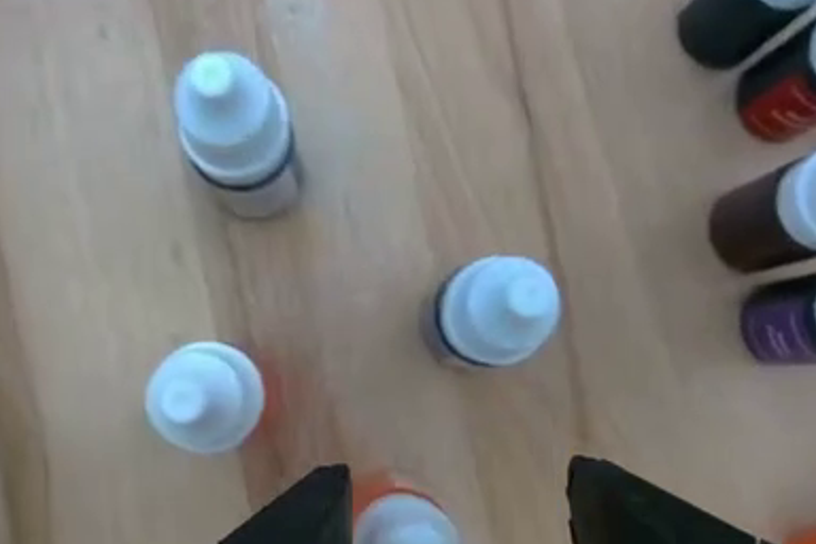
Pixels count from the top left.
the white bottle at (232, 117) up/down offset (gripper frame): 5 cm up.
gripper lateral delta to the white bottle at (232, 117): 3 cm to the left.
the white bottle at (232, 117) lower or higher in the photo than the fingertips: Higher.
